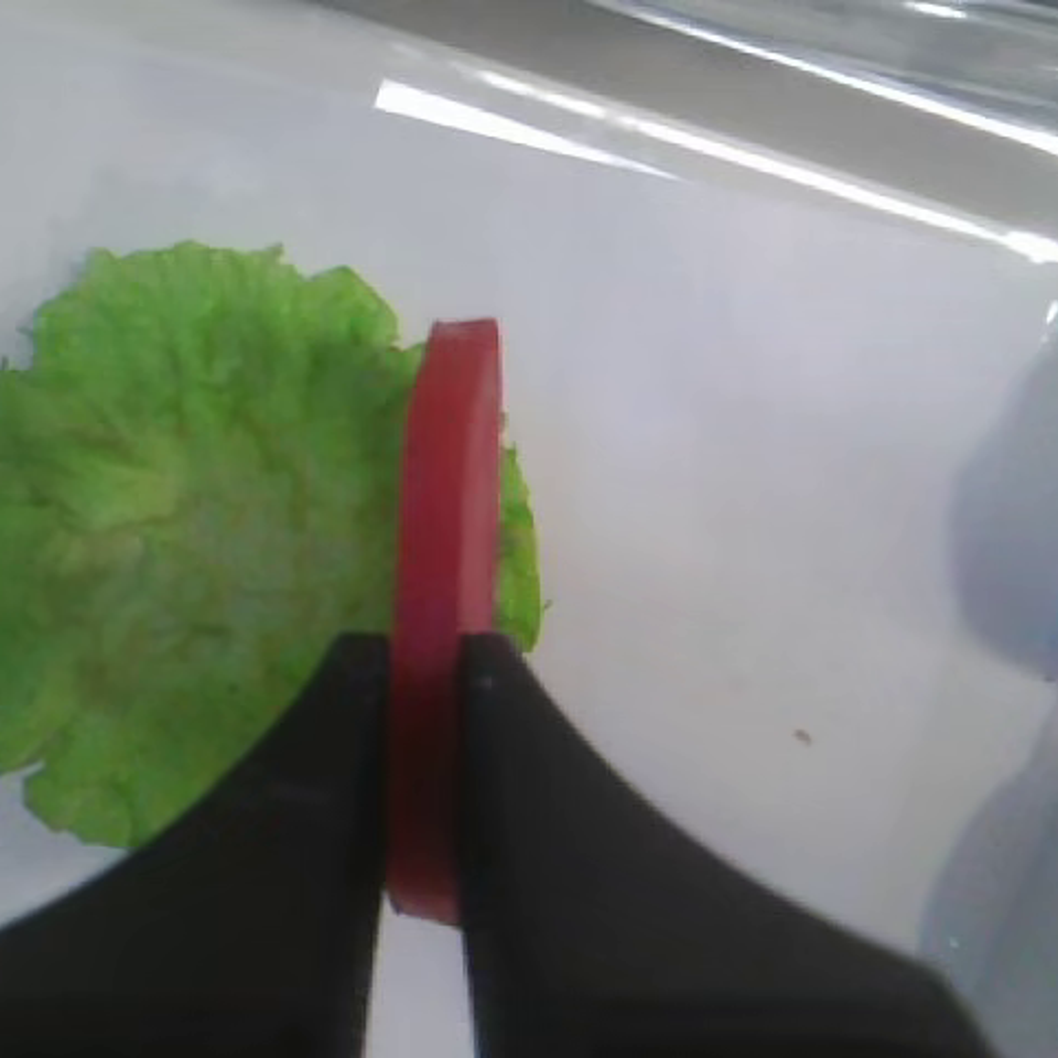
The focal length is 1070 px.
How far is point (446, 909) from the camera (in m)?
0.12
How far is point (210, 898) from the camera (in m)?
0.07
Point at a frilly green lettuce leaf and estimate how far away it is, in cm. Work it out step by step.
Pixel: (159, 523)
Opposite edges: (122, 844), (192, 244)
Span in pixels = √((192 - 122)² + (844 - 244)²) = 604 px
Real span ≈ 12.7 cm
Distance = focal length · real span / span in pixels = 1070 · 12.7 / 604 = 22.5 cm
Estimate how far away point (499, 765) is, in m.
0.09
